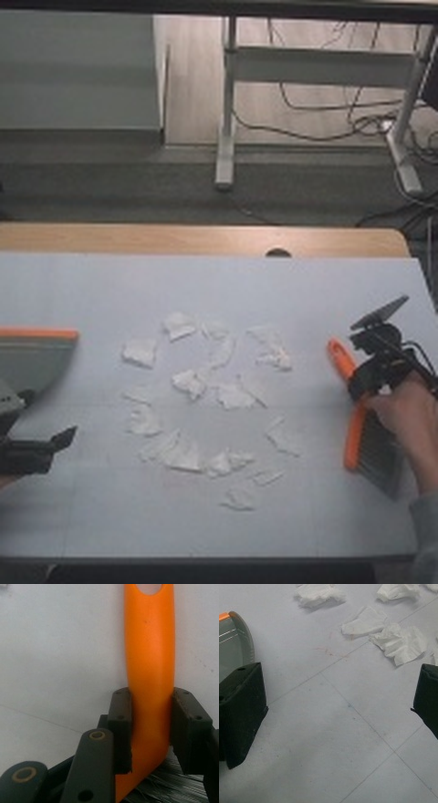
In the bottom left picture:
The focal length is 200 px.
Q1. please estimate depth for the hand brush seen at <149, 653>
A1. The depth is 8 cm.

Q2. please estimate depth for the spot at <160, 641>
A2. The depth is 8 cm.

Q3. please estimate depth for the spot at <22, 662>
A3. The depth is 11 cm.

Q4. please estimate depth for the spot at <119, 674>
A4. The depth is 11 cm.

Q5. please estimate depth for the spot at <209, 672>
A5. The depth is 10 cm.

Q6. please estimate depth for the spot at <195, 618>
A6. The depth is 10 cm.

